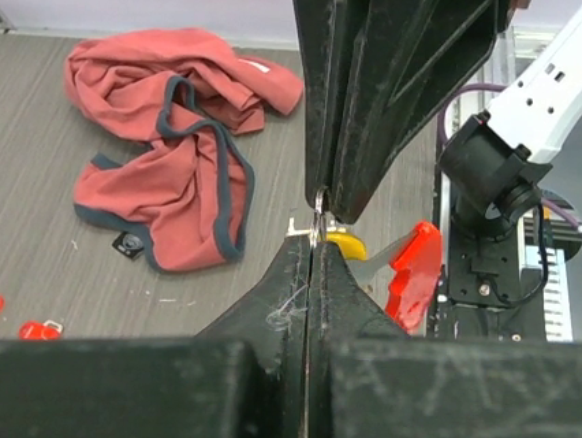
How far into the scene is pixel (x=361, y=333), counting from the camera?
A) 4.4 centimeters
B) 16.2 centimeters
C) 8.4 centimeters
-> C)
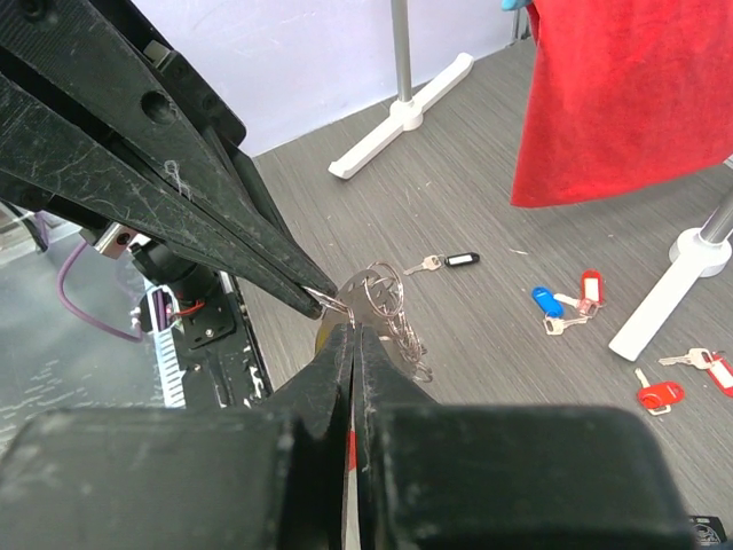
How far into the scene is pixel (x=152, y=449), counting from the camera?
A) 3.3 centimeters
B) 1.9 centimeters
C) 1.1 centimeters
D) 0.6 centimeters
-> A)
